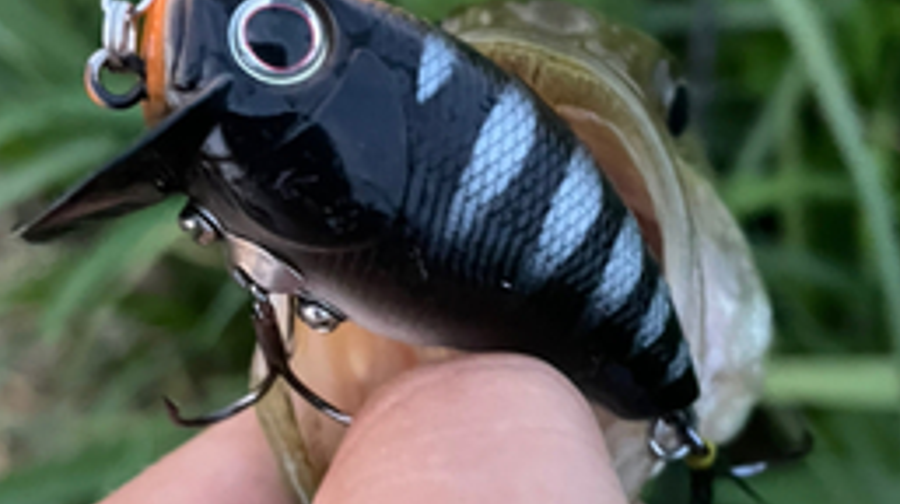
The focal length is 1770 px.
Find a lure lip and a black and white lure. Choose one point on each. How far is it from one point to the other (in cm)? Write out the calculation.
Lure lip: at (138, 169), depth ≈ 12.2 cm
Black and white lure: at (390, 197), depth ≈ 12.8 cm
Gap across the image ≈ 1.7 cm
Depth gap = 12.8 − 12.2 = 0.6 cm
Total distance = √(gap across the image² + depth gap²) = √(1.7² + 0.6²) = 1.8 cm
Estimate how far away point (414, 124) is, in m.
0.128
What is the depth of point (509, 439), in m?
0.135
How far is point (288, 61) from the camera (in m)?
0.124
